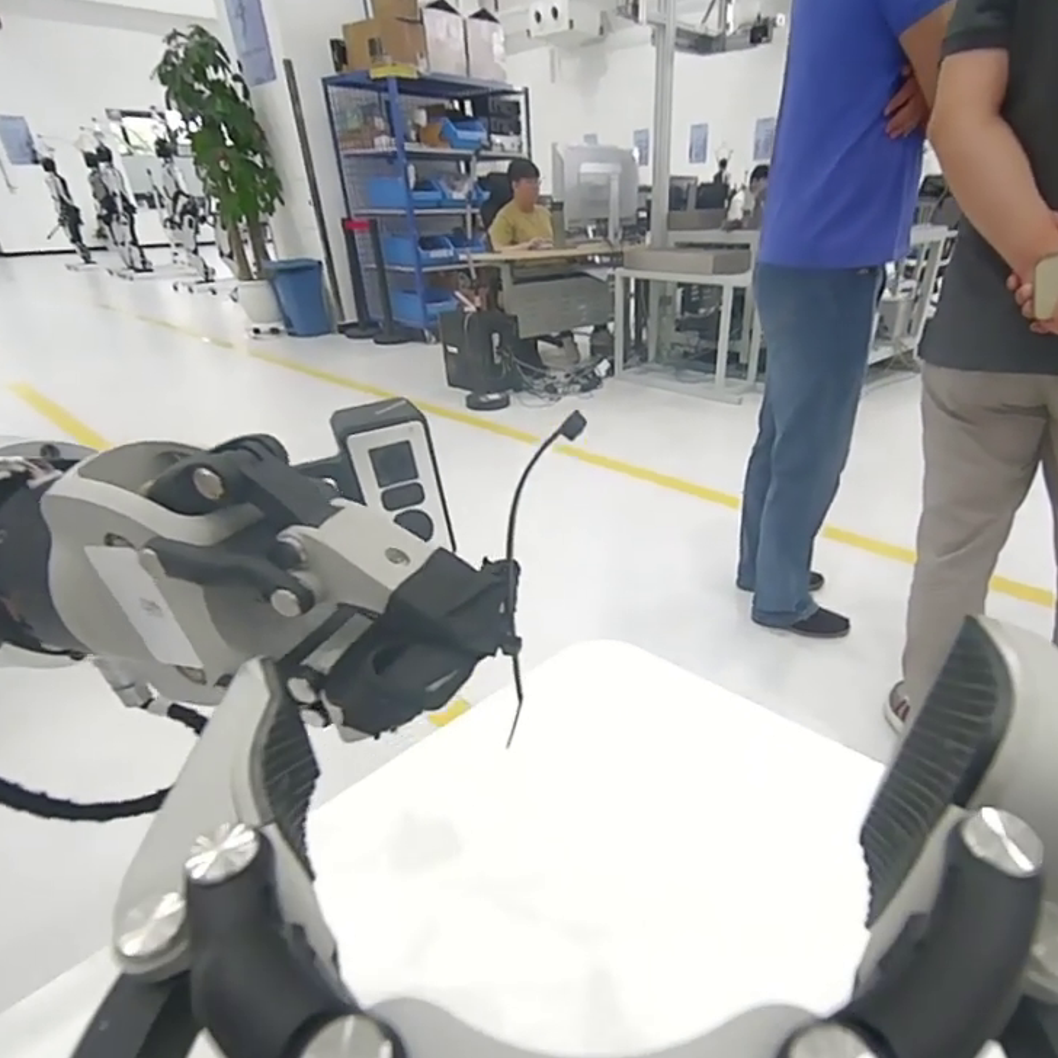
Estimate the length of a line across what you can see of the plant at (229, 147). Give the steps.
Real size: about 51.9 cm
Endpoints: (194, 162), (264, 134)
Apparent size = sqrt((264 - 194)^2 + (162 - 134)^2) = 75 px
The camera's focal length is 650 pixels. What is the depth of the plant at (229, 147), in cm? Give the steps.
Distance from the camera = focal length * real size / apparent size = 650 * 51.9 / 75 = 449.8 cm
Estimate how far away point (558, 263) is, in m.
3.995
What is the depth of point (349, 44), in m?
4.096
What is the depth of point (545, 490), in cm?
268.8
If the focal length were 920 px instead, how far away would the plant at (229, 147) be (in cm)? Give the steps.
Distance from the camera = focal length * real size / apparent size = 920 * 51.9 / 75 = 636.6 cm
